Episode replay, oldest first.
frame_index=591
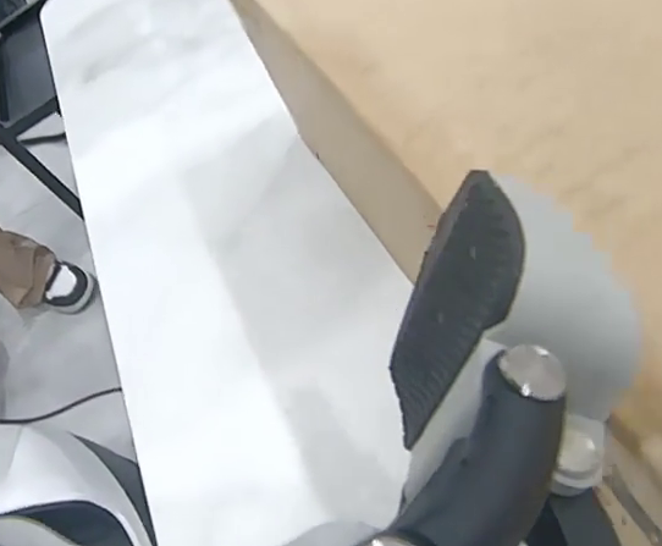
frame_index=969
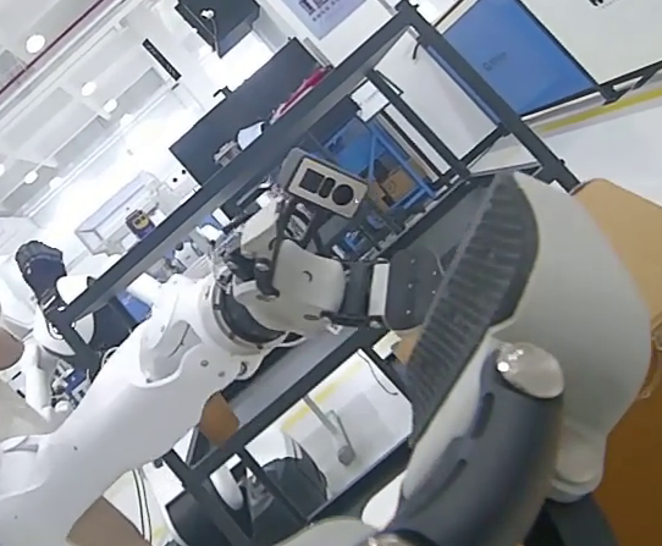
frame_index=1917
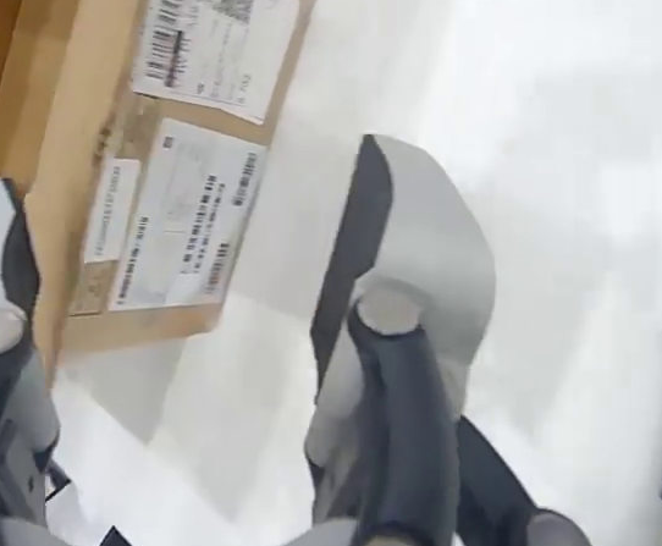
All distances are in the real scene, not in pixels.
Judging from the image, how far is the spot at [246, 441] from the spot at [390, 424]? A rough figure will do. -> Estimated: 31 cm.
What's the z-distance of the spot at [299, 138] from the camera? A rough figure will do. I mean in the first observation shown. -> Roughly 37 cm.
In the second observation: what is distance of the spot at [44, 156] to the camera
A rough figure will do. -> It's about 567 cm away.
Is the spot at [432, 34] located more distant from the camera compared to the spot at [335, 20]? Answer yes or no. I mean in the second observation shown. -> no
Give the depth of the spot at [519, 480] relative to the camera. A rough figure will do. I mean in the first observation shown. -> Depth: 7 cm.
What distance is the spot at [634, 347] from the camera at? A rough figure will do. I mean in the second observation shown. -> 9 cm from the camera.
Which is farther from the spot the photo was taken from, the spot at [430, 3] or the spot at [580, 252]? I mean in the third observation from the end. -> The more distant is the spot at [430, 3].
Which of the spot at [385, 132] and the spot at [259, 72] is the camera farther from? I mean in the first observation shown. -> The spot at [259, 72], I'd say.
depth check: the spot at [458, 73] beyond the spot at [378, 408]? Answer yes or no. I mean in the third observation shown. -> yes
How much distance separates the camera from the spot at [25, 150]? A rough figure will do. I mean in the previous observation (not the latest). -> The camera is 561 cm from the spot at [25, 150].
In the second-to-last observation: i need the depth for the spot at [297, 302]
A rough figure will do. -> Roughly 41 cm.
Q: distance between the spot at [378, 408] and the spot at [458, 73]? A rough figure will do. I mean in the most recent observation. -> Around 25 cm, point to point.
